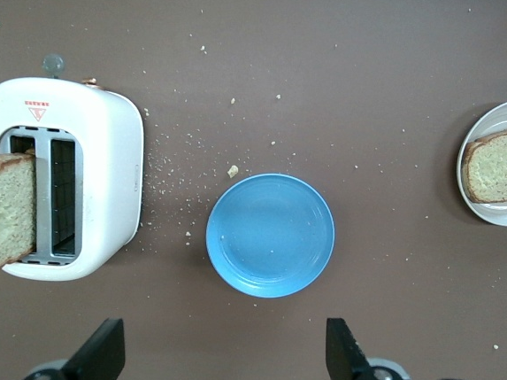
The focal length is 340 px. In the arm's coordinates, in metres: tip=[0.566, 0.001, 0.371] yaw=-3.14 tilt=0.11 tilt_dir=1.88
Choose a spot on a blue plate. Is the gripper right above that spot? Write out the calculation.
Blue plate: at (270, 235)
Where the gripper would land: (232, 191)
Offset right in the picture ≈ 0.058 m
Offset up in the picture ≈ -0.075 m
Picture right, in the arm's axes = (cos(yaw), sin(yaw)) = (cos(-3.14), sin(-3.14)) = (-1.000, -0.002)
Picture up, in the arm's axes = (-sin(yaw), cos(yaw)) = (0.002, -1.000)
Move = offset right × picture right + offset up × picture up = 0.058 × (-1.000, -0.002) + (-0.075) × (0.002, -1.000) = (-0.058, 0.075) m
Goal = tip + move = (0.566, 0.001) + (-0.058, 0.075) = (0.508, 0.076) m
Distance to move = √((-0.058)² + 0.075²) = 0.095 m
Lined up (within 0.02 m)? 0.095 ≥ 0.02, so no
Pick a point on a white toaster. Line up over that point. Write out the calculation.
White toaster: at (95, 157)
Where the gripper would land: (232, 191)
Offset right in the picture ≈ -0.143 m
Offset up in the picture ≈ 0.065 m
Picture right, in the arm's axes = (cos(yaw), sin(yaw)) = (cos(-3.14), sin(-3.14)) = (-1.000, -0.002)
Picture up, in the arm's axes = (-sin(yaw), cos(yaw)) = (0.002, -1.000)
Move = offset right × picture right + offset up × picture up = -0.143 × (-1.000, -0.002) + 0.065 × (0.002, -1.000) = (0.143, -0.065) m
Goal = tip + move = (0.566, 0.001) + (0.143, -0.065) = (0.709, -0.064) m
Distance to move = √(0.143² + (-0.065)²) = 0.157 m
Lined up before the move (within 0.02 m)? 0.157 ≥ 0.02, so no
